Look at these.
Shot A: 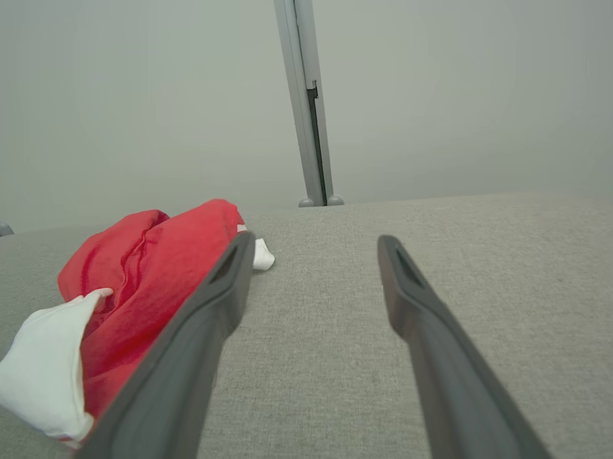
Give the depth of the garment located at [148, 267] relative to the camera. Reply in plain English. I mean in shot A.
Roughly 0.238 m.
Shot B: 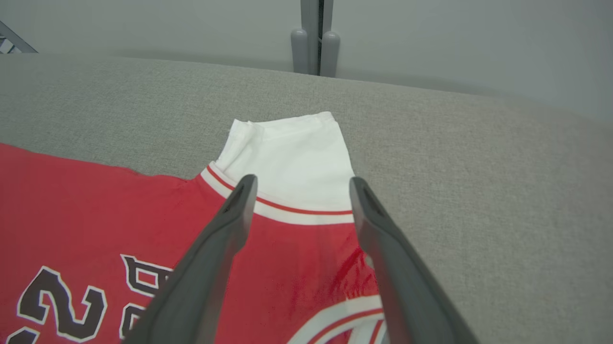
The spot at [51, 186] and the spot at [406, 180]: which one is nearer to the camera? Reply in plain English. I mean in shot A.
I'd say the spot at [406, 180].
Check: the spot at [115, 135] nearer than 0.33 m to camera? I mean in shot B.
yes
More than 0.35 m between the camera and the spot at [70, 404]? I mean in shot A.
no
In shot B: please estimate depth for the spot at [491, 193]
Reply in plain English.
Around 0.212 m.
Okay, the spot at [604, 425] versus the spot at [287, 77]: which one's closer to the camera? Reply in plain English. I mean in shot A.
The spot at [604, 425] is nearer.
